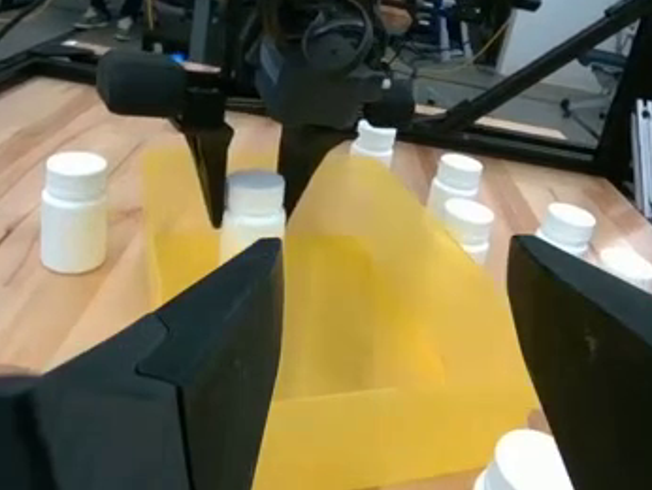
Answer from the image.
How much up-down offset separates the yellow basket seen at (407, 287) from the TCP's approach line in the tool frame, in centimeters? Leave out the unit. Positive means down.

+18.2

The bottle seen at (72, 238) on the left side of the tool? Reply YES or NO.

YES

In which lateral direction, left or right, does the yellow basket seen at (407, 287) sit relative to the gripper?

right

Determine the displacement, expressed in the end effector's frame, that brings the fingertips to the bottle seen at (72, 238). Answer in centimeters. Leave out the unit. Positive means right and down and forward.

-18.2, +12.0, +24.2

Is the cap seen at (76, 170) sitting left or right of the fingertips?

left

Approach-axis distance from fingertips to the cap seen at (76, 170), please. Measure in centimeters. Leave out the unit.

24.6

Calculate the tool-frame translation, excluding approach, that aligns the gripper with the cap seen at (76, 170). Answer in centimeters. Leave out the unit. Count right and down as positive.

-17.5, +7.6

